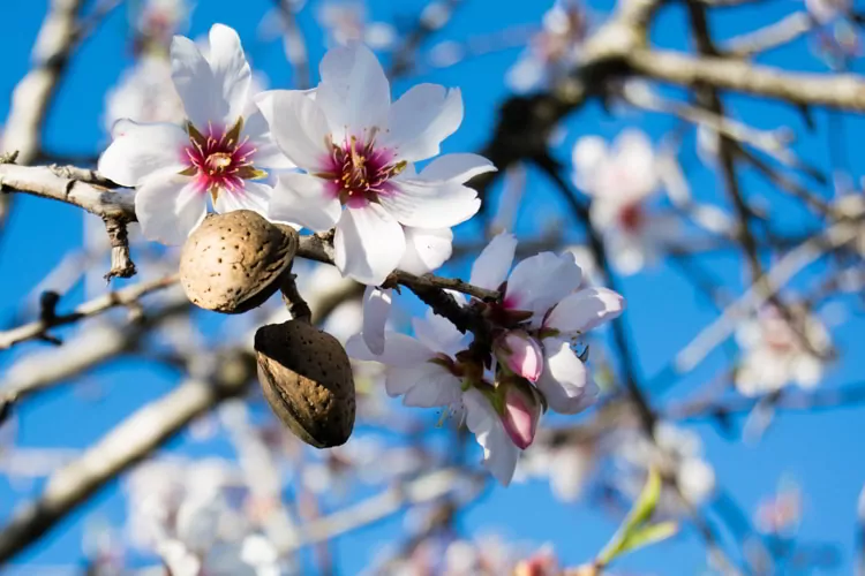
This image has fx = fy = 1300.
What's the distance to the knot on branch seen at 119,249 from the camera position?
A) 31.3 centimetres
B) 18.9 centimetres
A)
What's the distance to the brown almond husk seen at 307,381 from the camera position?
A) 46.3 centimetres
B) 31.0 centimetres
B)
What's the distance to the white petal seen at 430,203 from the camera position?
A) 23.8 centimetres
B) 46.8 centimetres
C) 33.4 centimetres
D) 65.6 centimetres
C)
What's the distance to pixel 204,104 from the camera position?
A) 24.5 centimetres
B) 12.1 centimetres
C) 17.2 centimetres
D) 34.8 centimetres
D)
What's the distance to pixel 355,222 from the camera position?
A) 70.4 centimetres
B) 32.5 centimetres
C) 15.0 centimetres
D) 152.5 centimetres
B)
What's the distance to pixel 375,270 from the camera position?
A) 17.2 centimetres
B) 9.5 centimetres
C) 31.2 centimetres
C)
